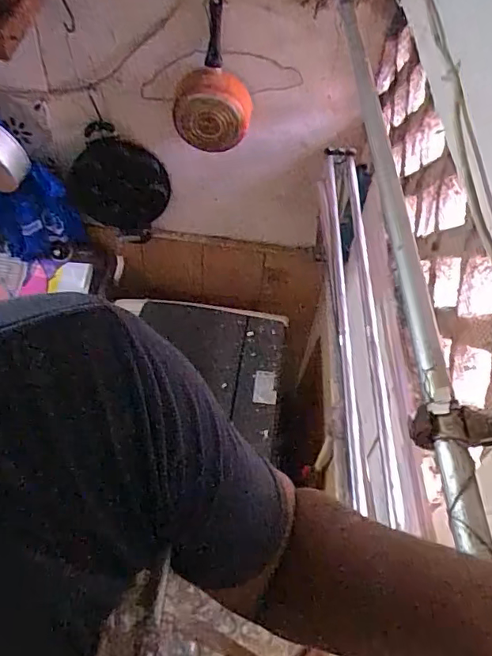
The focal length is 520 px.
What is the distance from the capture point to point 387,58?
1.20 m

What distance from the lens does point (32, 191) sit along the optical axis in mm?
1469

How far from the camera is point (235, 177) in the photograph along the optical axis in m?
1.53

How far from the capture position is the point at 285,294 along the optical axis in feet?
5.43

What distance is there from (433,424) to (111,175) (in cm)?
130.6

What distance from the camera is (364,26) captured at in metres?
1.13

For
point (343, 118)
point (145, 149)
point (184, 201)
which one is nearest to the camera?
point (343, 118)

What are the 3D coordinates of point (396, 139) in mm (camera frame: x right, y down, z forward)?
(320, -400, 1103)

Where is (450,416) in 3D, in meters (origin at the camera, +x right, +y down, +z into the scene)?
(0.166, 0.072, 0.423)

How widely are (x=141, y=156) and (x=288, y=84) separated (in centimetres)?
45.6

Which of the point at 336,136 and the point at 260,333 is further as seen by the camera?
the point at 260,333

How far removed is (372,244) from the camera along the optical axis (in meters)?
1.31

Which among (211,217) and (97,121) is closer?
(97,121)

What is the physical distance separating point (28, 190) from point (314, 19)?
88.3 centimetres

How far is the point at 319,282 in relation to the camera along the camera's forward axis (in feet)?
5.17

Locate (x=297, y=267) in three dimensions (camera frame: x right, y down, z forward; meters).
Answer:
(0.160, -0.187, 1.609)

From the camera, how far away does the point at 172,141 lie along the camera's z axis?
1436 millimetres

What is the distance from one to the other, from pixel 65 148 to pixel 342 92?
29.72 inches

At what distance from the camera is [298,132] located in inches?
54.19

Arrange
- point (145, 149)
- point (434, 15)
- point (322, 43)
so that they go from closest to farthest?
point (434, 15), point (322, 43), point (145, 149)

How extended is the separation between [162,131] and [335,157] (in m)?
0.50

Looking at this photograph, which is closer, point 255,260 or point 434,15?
point 434,15

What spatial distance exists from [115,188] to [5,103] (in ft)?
1.13
